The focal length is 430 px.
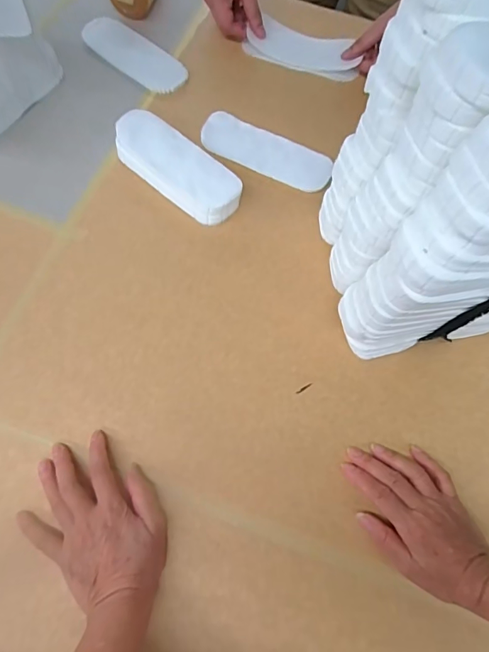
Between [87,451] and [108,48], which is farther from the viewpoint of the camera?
[108,48]

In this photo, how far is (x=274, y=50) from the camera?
0.661 m

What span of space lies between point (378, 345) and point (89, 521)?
349mm

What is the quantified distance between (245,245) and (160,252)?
109 mm

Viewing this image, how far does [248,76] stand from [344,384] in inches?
19.15

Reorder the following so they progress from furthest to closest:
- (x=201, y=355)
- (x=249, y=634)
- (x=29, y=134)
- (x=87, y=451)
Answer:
(x=29, y=134), (x=201, y=355), (x=87, y=451), (x=249, y=634)

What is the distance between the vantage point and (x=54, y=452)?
0.447 m

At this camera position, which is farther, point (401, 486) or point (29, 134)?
point (29, 134)

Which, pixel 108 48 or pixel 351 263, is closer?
pixel 351 263

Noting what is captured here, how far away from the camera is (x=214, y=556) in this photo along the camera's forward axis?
42.6 cm

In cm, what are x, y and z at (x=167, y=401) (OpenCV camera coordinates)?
(-8.6, 8.5, 48.5)

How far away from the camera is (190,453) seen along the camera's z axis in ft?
1.526

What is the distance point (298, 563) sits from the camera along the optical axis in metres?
0.429

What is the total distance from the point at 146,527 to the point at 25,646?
142 millimetres

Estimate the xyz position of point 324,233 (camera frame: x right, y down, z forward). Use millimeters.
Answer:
(102, -118, 556)

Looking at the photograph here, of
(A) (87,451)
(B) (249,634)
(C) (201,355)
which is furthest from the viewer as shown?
(C) (201,355)

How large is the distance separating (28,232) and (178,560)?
0.425m

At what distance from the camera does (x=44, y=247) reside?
0.543 metres

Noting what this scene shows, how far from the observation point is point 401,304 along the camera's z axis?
1.296ft

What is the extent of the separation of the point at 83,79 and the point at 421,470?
2.290 feet

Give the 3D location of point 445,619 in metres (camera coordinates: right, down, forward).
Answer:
(0.192, 0.280, 0.414)

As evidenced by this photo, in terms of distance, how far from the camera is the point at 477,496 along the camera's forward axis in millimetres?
458

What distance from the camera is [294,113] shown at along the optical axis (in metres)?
0.638
